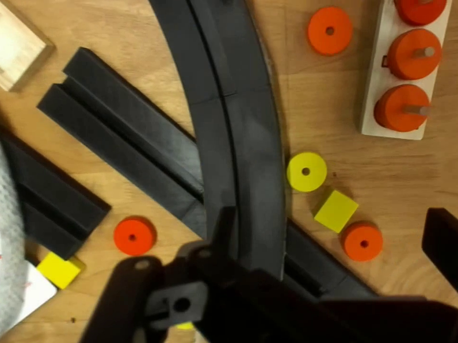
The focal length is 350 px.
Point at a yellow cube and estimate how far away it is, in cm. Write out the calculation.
Location: (336, 211)
Endpoints: (326, 226), (346, 196)
Apparent size = √((346 - 326)² + (226 - 196)²) = 36 px
Actual size ≈ 3.4 cm
Depth = focal length × actual size / apparent size = 350 × 3.4 / 36 = 33.1 cm
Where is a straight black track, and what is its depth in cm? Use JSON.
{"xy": [136, 138], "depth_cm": 31.2}
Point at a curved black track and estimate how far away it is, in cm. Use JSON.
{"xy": [241, 118], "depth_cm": 26.8}
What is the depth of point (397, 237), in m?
0.341
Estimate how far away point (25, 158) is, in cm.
31.1
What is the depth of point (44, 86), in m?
0.307
